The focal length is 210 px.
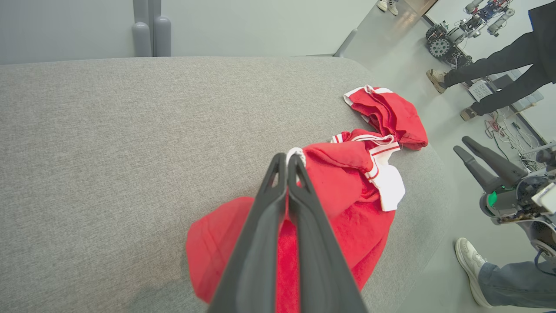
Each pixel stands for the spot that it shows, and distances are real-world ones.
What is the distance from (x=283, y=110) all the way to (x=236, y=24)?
0.471 m

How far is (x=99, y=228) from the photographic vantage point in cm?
17.5

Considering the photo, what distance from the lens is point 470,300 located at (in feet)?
2.579

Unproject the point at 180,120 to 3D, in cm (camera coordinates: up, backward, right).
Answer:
(3.5, -25.9, -11.9)

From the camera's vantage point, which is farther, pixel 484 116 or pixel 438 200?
pixel 484 116

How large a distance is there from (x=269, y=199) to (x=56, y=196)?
21.2cm

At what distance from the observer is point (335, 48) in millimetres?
1100

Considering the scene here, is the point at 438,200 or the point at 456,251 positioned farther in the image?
the point at 456,251

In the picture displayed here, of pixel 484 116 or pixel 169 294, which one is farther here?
pixel 484 116

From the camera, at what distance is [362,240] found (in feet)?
0.846

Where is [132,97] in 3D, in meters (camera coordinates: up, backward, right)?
(0.063, -0.251, -0.175)

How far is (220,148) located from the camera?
0.856 ft

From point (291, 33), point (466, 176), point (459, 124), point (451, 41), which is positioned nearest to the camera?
point (291, 33)

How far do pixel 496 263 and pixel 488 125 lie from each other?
1734mm

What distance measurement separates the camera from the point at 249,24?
26.91 inches

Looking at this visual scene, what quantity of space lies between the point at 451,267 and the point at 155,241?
43.98 inches

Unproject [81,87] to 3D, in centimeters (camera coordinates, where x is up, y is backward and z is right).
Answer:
(7.2, -23.4, -22.5)

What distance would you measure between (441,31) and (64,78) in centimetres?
343.9

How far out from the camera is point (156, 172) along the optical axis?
8.53 inches

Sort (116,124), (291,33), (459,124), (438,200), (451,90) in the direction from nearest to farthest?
1. (116,124)
2. (438,200)
3. (291,33)
4. (459,124)
5. (451,90)

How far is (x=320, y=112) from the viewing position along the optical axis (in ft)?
1.258

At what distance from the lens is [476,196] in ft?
3.969

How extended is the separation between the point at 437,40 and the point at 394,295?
309.6 centimetres
